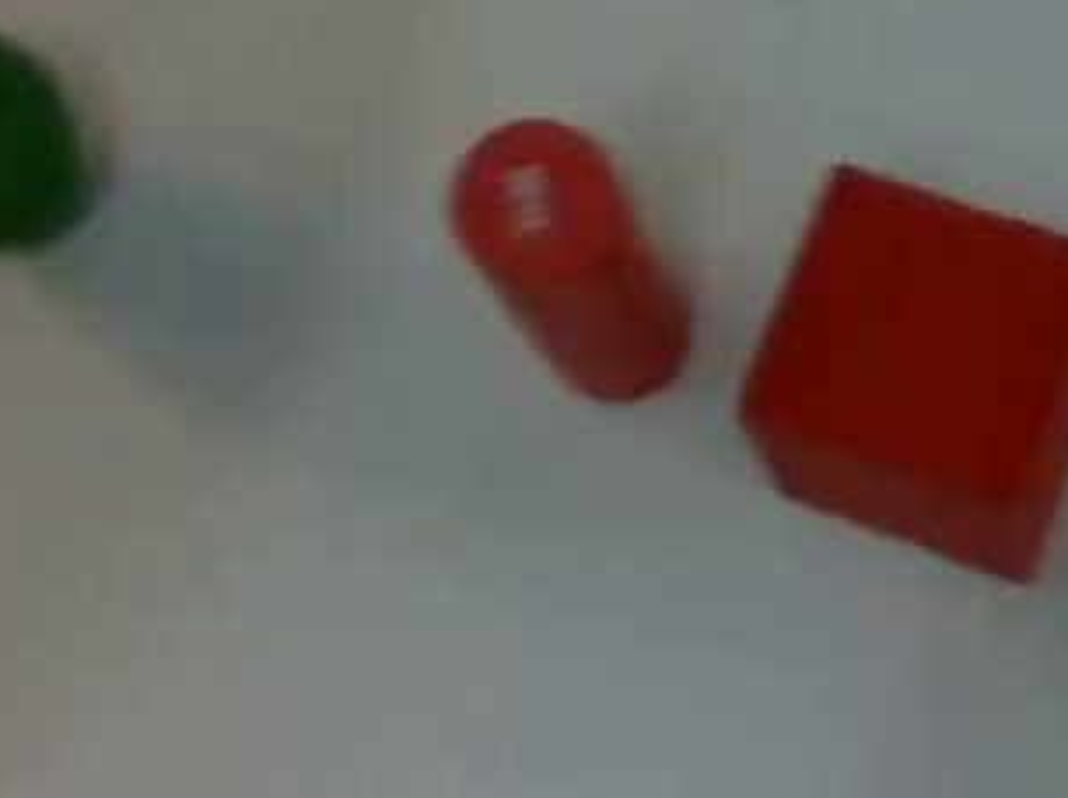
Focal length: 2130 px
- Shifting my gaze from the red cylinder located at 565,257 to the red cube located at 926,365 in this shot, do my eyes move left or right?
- Right.
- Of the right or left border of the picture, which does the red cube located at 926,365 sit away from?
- Left.
